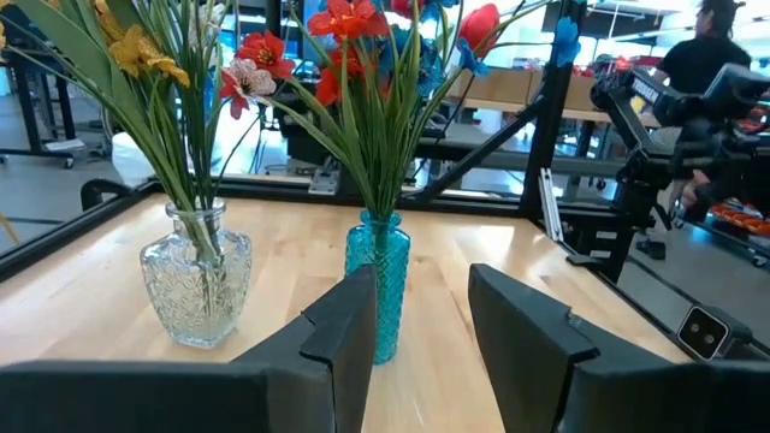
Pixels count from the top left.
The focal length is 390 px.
Is the blue vase at (x=378, y=242) positioned to the left or right of the gripper in this frame? Answer in a sentence. From the hand's current position, the blue vase at (x=378, y=242) is to the left.
The blue vase at (x=378, y=242): how far in front of the fingers, along the direction the hand points, in inches? Answer in a sentence. Along the gripper's pointing direction, the blue vase at (x=378, y=242) lies ahead of the fingertips by 7.5 in.
